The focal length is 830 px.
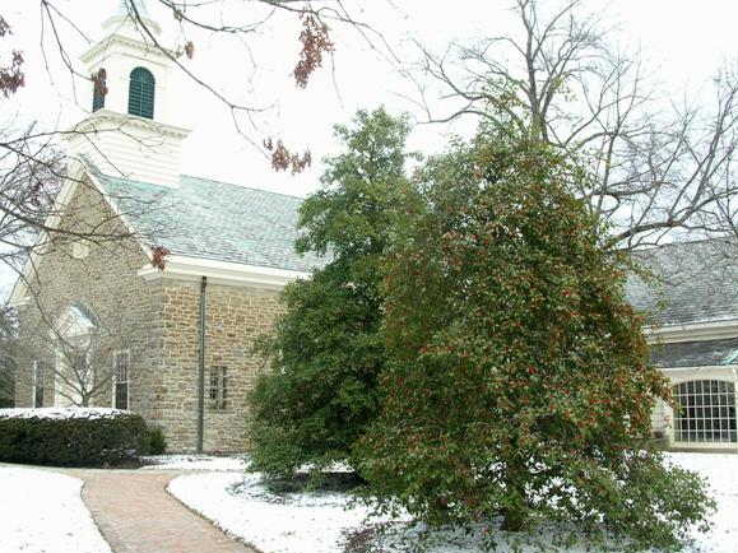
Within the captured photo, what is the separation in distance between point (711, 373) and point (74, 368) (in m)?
15.7

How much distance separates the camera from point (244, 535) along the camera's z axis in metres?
9.37

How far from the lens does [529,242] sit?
8646mm

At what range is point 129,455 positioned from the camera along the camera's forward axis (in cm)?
1839

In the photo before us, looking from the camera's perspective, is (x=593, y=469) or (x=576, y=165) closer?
(x=593, y=469)

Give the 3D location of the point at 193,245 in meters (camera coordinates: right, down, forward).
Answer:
(-4.67, -0.83, 21.93)

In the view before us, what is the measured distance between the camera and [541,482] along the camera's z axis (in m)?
7.94

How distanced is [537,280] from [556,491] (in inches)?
80.1

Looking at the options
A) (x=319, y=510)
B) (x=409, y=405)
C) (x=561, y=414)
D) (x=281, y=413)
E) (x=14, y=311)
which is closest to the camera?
(x=561, y=414)

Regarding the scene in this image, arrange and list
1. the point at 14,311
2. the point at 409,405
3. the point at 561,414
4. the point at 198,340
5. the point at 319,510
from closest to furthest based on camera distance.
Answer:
1. the point at 561,414
2. the point at 409,405
3. the point at 319,510
4. the point at 198,340
5. the point at 14,311

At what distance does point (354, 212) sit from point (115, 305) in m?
11.3

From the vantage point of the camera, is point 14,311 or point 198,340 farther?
point 14,311

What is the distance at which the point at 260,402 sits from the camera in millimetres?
13459

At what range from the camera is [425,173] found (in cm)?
927

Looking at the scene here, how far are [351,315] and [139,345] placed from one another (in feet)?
32.6

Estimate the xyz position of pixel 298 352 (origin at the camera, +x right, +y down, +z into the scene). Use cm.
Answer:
(-114, 123, 1344)

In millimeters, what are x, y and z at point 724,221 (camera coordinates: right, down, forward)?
(6662, -1039, 15516)

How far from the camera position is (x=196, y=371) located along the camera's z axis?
21223 millimetres

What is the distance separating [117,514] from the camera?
35.4 feet

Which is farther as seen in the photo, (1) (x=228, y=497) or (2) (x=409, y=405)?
(1) (x=228, y=497)

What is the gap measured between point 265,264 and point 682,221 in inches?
425

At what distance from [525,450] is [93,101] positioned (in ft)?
75.4

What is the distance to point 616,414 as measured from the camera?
8.04 meters
